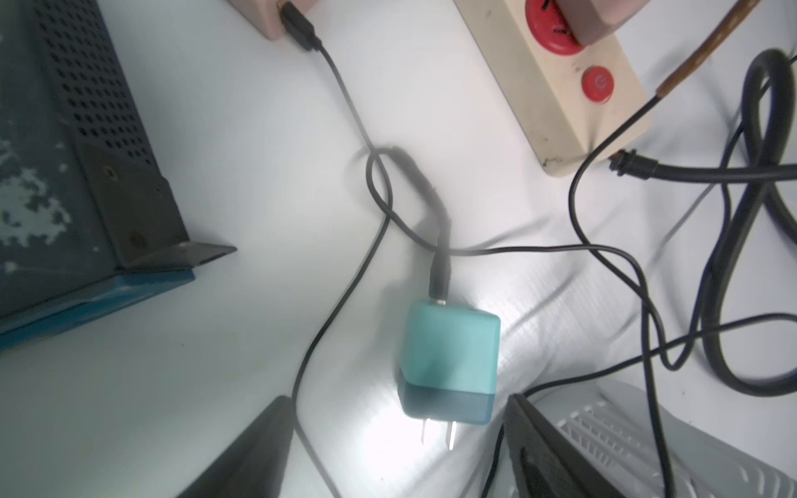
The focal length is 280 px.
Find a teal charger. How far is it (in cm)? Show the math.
Location: (449, 355)
Edges: (401, 357), (497, 367)
Size in pixels = sqrt((497 - 401)^2 + (367 - 357)^2) = 97 px
Physical size ≈ 4.3 cm
Depth = focal length * physical size / size in pixels = 280 * 4.3 / 97 = 12.4 cm
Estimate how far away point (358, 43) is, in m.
0.147
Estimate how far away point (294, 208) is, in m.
0.140
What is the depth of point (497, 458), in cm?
14.7
